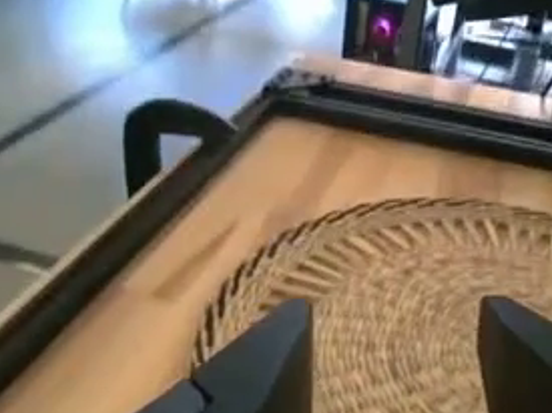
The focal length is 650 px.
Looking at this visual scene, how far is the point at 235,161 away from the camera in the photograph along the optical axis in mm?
601

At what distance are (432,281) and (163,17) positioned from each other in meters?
3.543

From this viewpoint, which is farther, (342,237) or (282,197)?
(282,197)

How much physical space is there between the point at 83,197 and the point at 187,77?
1.037 m

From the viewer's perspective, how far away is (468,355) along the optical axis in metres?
0.390

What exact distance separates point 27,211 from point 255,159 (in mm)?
1644

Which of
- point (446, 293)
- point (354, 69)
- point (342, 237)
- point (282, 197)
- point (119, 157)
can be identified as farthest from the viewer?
point (119, 157)

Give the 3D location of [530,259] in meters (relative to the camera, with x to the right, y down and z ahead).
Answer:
(0.193, 0.040, 0.473)

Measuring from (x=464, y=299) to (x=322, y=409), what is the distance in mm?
139

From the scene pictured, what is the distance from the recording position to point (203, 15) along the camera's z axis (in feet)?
12.448

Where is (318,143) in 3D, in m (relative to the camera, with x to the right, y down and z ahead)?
(0.043, -0.062, 0.636)

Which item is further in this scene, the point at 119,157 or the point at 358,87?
the point at 119,157

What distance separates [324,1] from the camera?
4117mm

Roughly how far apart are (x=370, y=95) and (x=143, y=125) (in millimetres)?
244

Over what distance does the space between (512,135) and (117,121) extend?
7.143 ft

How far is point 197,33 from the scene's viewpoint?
3520 millimetres

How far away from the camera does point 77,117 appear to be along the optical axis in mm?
2638

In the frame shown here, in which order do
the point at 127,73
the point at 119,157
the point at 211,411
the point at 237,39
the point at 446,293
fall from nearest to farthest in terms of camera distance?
the point at 211,411
the point at 446,293
the point at 119,157
the point at 127,73
the point at 237,39

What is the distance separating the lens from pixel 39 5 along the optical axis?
3863 mm

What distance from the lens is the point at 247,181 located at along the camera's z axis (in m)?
0.574

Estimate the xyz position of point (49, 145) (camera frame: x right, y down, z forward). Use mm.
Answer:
(-809, -220, 2438)

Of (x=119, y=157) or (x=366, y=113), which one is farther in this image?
(x=119, y=157)

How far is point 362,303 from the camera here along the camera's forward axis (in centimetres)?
43.0
